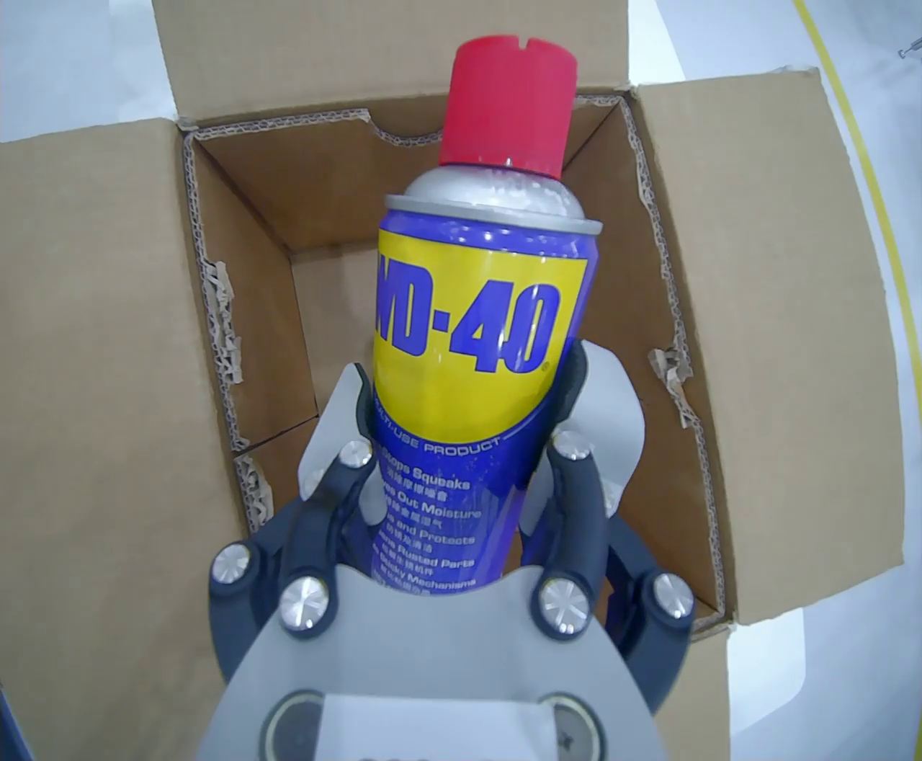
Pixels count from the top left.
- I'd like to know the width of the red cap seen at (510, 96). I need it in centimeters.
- roughly 3.1 centimeters
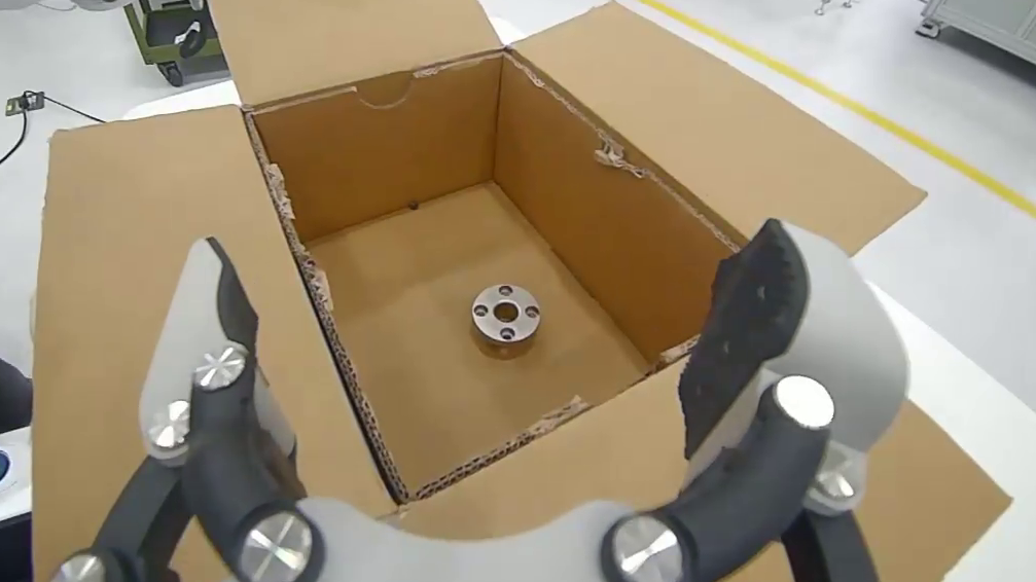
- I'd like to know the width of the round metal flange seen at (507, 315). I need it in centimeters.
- roughly 5.5 centimeters
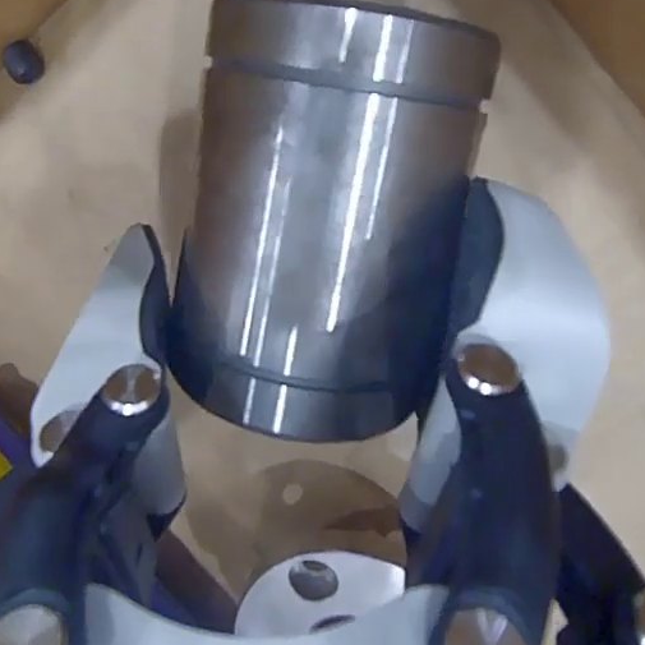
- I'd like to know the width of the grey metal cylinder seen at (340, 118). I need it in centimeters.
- roughly 4.3 centimeters
